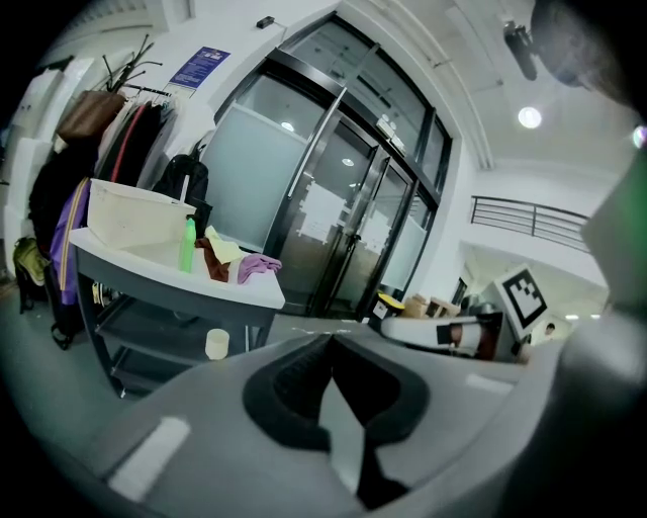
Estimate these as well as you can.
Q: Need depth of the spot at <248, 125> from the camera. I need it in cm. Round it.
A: 106cm
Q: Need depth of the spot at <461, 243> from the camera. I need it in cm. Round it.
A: 310cm
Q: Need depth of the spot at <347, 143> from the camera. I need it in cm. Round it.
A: 152cm
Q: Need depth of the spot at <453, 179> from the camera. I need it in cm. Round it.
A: 244cm
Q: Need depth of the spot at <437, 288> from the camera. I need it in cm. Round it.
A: 294cm
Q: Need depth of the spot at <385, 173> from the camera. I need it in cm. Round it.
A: 178cm
